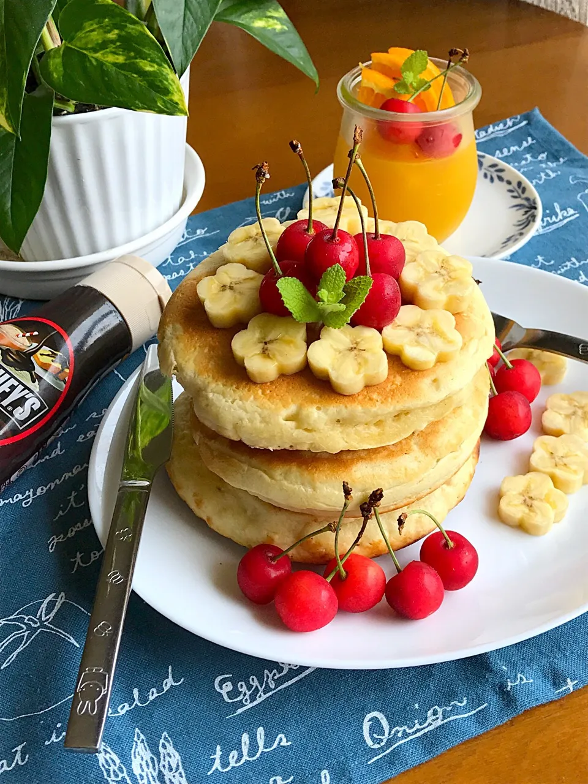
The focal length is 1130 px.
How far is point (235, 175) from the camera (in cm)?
69.0
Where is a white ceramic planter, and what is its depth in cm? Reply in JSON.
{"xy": [108, 181], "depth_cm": 54.6}
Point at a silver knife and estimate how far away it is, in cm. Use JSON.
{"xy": [120, 556], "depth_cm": 41.9}
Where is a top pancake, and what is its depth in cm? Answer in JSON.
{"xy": [307, 394], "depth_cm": 41.3}
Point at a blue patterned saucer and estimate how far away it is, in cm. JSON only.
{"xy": [487, 211], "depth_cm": 64.3}
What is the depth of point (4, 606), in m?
0.450
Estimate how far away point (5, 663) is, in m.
0.429
